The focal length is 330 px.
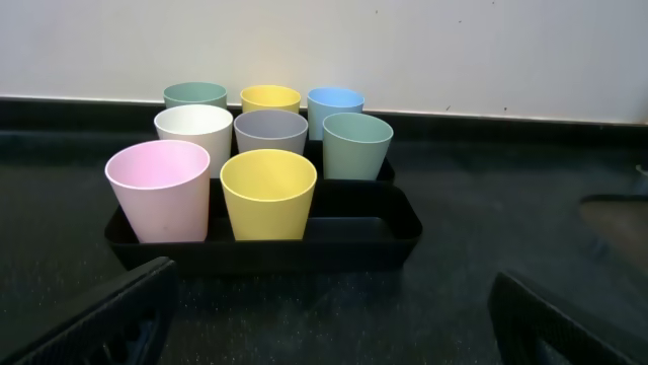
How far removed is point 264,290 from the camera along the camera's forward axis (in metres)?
0.276

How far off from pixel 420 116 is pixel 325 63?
17.4cm

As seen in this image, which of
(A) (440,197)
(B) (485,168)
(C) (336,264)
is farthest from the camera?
(B) (485,168)

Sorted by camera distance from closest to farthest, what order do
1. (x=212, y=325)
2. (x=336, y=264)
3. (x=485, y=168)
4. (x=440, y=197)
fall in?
1. (x=212, y=325)
2. (x=336, y=264)
3. (x=440, y=197)
4. (x=485, y=168)

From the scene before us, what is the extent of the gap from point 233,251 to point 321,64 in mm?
311

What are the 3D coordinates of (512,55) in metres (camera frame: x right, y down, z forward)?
(0.300, -0.196, 0.498)

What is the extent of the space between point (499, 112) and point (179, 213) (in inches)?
20.49

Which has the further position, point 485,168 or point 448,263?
point 485,168

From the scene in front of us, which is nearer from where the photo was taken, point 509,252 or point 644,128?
point 509,252

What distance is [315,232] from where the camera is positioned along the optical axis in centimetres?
33.9

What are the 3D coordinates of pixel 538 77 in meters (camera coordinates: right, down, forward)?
(0.355, -0.170, 0.521)

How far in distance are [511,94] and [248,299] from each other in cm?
51.5

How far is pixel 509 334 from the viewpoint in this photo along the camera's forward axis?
87 mm

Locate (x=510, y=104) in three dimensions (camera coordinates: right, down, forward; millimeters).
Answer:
(320, -129, 538)

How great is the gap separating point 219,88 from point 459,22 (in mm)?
350

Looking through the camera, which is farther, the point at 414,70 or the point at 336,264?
the point at 414,70

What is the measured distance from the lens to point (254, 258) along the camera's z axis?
0.900 ft

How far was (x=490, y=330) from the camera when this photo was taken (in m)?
0.259

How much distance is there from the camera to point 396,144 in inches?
21.26

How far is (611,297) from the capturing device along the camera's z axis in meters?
0.298

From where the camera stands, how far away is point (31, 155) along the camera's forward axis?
428 mm

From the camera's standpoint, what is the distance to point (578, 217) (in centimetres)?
41.6

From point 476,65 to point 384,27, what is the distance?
16.1 cm
